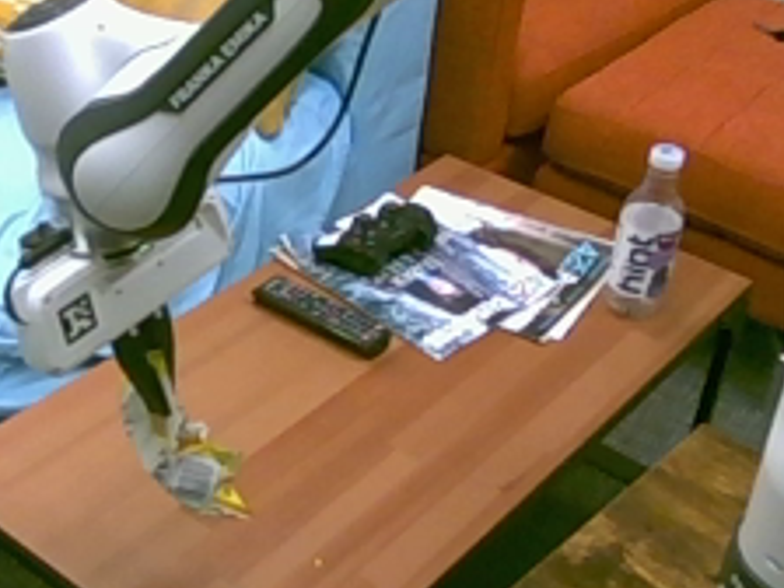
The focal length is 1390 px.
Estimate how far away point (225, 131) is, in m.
0.840
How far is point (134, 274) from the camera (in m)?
1.059
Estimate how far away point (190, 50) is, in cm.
82.5
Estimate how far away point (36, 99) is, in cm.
95.7
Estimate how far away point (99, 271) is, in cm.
103.3
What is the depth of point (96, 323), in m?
1.042
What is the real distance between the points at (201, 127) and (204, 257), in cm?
27.4
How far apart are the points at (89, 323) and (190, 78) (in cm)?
26.7
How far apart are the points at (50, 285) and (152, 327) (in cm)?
12.0
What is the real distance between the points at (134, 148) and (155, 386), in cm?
30.5
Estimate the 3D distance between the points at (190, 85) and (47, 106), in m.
0.161
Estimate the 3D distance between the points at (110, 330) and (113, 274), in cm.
4.3
